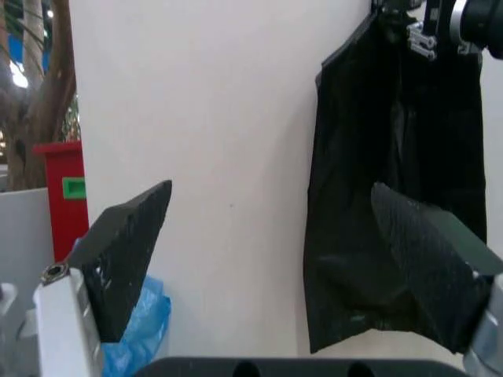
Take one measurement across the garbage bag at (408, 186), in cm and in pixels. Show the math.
True size ≈ 30.2 cm
Edge pixels: (310, 180), (484, 192)
Apparent size = sqrt((484 - 310)^2 + (192 - 180)^2) = 174 px
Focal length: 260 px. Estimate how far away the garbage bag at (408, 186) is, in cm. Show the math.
Depth = focal length * true size / apparent size = 260 * 30.2 / 174 = 45.1 cm
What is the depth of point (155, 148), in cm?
47.5
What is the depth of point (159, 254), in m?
0.501
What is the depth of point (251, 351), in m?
0.538
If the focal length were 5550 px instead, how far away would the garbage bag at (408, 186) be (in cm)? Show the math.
Depth = focal length * true size / apparent size = 5550 * 30.2 / 174 = 963.3 cm
